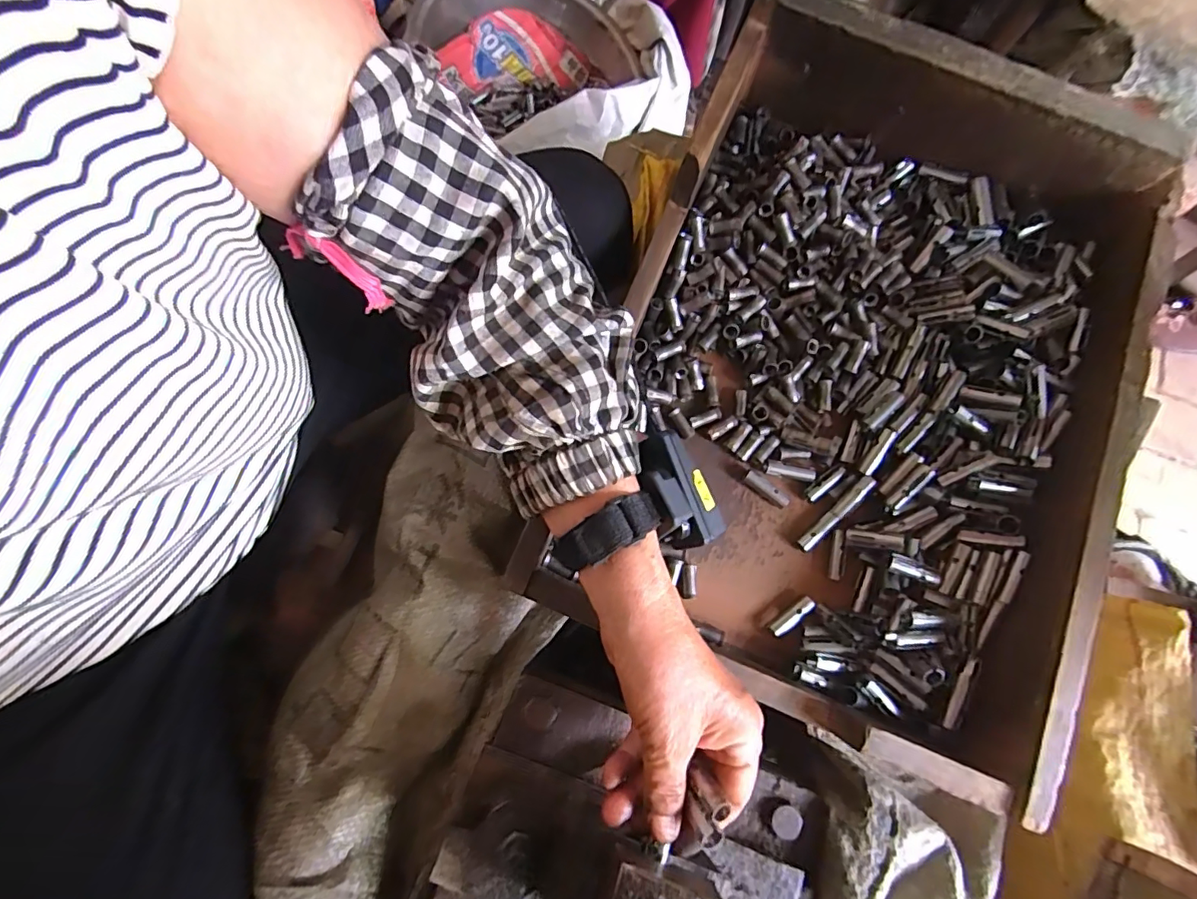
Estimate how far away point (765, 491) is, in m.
0.39
